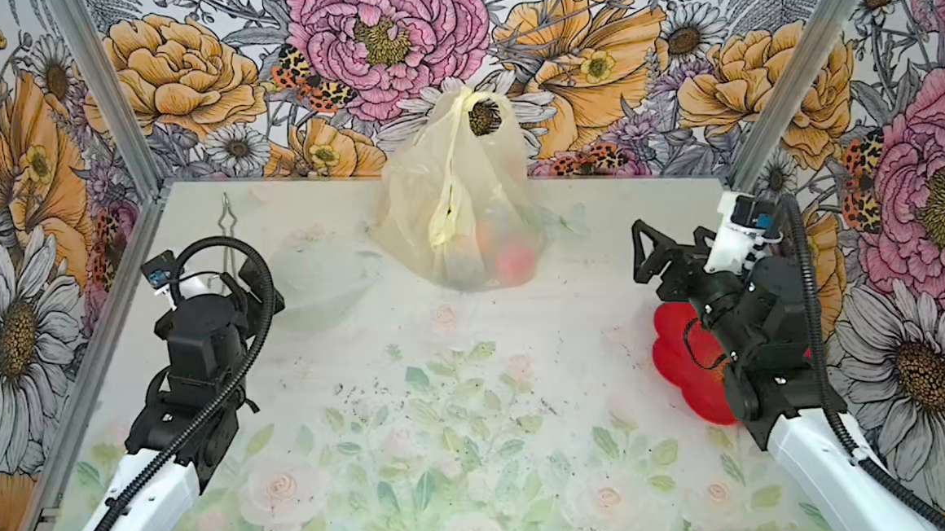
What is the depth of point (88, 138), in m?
1.055
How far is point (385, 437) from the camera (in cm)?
90.7
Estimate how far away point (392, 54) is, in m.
1.064
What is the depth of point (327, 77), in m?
1.096
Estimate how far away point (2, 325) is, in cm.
83.4
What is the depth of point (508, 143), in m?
0.947
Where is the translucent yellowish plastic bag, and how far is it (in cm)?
(459, 205), 93.1 cm
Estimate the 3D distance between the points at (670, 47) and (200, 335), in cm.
89.8
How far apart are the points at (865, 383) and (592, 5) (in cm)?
72.0
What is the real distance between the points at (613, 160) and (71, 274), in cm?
101.4
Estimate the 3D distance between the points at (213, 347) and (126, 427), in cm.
44.0
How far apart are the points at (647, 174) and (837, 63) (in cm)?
38.3
